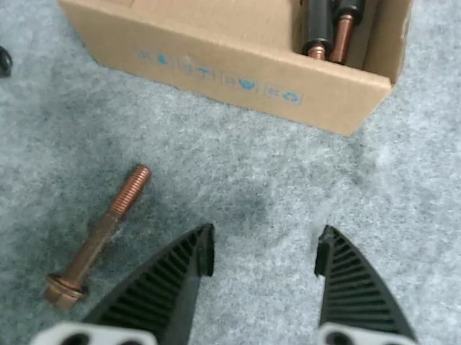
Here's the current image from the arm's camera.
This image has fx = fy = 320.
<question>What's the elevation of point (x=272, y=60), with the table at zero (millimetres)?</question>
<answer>48</answer>
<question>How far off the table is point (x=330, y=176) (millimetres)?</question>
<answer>0</answer>
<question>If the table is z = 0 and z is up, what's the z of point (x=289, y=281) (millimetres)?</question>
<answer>0</answer>
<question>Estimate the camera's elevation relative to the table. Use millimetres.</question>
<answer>165</answer>
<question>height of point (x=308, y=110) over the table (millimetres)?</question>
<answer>16</answer>
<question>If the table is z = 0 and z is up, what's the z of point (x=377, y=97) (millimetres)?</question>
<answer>42</answer>
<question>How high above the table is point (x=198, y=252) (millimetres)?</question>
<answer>49</answer>
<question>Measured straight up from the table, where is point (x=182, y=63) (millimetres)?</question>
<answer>27</answer>
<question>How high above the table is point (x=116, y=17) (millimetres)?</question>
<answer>48</answer>
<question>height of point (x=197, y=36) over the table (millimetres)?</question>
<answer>49</answer>
